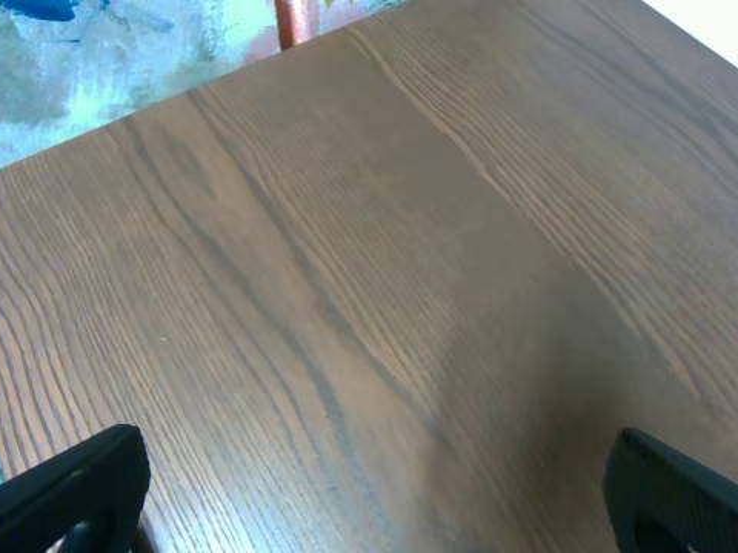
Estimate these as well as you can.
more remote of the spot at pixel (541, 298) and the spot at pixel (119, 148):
spot at pixel (119, 148)
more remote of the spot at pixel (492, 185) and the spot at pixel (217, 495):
spot at pixel (492, 185)
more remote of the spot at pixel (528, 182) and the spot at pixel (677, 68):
spot at pixel (677, 68)
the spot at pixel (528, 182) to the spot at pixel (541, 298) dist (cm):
12.3
